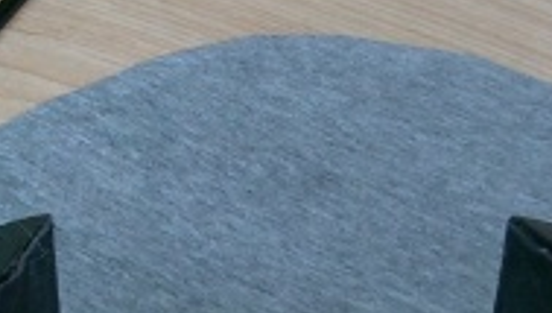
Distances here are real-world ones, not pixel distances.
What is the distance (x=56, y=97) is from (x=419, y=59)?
0.312ft

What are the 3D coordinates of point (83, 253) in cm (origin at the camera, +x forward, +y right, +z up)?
(13.8, -4.3, -2.2)

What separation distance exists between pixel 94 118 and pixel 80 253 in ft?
0.12

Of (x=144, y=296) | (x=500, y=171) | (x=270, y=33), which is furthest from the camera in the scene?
(x=270, y=33)

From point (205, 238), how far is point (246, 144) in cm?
2.7

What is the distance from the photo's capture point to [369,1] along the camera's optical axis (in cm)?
19.7

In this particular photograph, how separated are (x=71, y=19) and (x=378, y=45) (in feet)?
0.29

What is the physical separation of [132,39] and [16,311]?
120 mm

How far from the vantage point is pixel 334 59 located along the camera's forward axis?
0.569 ft

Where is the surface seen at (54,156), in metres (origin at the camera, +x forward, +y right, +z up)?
(0.148, -0.053, 0.000)

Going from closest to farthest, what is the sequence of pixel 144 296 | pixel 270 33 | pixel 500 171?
pixel 144 296 → pixel 500 171 → pixel 270 33

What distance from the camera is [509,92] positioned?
0.17 meters

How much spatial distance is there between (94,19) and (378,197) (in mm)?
98

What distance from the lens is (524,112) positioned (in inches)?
6.66

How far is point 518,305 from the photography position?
9.1 cm

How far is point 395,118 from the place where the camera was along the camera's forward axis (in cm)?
16.6

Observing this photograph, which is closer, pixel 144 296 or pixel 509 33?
pixel 144 296

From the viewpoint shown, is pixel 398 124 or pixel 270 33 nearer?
pixel 398 124

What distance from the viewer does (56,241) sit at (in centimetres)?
13.8

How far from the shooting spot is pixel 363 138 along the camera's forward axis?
0.16 meters

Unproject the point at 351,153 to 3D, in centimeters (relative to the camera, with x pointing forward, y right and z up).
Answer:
(15.9, 1.8, 0.0)

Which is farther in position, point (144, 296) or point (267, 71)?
point (267, 71)

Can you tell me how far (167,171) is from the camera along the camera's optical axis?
0.15 meters
